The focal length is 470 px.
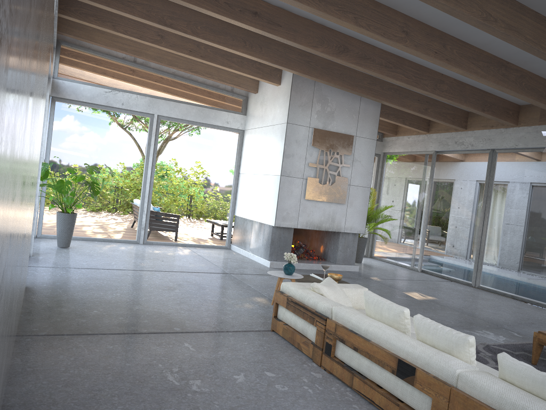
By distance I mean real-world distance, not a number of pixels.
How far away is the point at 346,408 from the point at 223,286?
359 centimetres

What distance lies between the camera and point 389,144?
11954mm

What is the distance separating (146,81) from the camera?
9.62 meters

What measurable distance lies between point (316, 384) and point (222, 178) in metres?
7.31

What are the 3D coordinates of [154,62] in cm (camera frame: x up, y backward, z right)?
(276, -916, -229)

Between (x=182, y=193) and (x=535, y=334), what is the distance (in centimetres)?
723

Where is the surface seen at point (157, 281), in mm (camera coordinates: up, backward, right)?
(-1043, -6444, -1573)

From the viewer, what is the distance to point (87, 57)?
912cm

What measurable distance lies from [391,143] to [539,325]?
6244mm

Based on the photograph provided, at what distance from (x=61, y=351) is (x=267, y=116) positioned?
6.69m

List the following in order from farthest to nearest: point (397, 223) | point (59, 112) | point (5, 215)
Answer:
1. point (397, 223)
2. point (59, 112)
3. point (5, 215)

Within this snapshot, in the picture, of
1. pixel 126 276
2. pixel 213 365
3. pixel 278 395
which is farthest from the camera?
pixel 126 276

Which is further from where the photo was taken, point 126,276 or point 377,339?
point 126,276

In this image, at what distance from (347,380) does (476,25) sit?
391cm

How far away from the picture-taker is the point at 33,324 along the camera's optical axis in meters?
4.14

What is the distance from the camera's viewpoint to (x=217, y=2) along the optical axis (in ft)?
20.1

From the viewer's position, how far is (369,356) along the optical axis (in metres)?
3.39

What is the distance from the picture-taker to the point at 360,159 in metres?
9.41

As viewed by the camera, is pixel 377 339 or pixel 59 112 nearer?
pixel 377 339

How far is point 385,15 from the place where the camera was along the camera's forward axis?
5839 mm

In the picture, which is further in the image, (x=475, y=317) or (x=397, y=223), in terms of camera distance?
(x=397, y=223)

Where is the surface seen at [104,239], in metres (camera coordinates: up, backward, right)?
(-0.69, -9.48, -3.37)

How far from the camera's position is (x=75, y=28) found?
27.8 ft
